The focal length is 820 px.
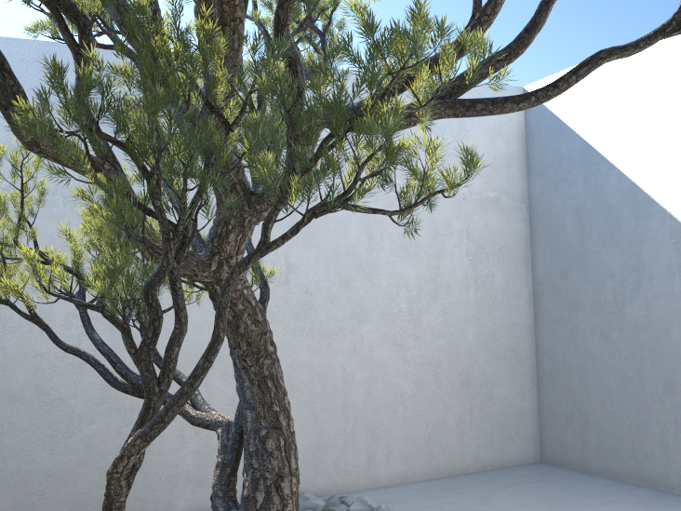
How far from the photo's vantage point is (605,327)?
532 cm

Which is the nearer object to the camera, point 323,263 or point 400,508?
point 400,508

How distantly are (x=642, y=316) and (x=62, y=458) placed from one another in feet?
11.5

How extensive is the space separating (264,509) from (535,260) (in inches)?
173

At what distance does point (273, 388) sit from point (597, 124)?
3.99 meters

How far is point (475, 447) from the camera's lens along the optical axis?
5.69m

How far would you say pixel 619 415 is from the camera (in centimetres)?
521

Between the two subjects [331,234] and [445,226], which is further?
[445,226]

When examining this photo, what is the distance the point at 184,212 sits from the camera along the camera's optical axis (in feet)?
4.48

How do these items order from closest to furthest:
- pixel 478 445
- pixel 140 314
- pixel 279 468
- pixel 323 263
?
pixel 279 468, pixel 140 314, pixel 323 263, pixel 478 445

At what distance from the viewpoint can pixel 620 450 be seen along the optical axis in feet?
17.0

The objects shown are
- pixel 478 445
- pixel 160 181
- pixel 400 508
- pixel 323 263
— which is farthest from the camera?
pixel 478 445

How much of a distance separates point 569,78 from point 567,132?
432 cm

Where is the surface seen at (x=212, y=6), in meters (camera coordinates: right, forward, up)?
(-0.26, 1.73, 0.51)

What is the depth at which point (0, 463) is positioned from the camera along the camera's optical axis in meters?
4.42

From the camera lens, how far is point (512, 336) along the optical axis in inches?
232

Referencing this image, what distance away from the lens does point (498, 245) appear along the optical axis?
5892 mm

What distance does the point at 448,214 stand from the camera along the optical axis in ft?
18.8

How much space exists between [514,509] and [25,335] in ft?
9.49

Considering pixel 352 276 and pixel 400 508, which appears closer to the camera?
pixel 400 508

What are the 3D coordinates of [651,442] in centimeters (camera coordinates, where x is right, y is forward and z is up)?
(191, 496, -115)

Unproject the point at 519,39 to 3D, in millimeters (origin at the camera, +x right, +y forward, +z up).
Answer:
(334, 1547, 401)

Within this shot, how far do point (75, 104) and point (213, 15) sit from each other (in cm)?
53
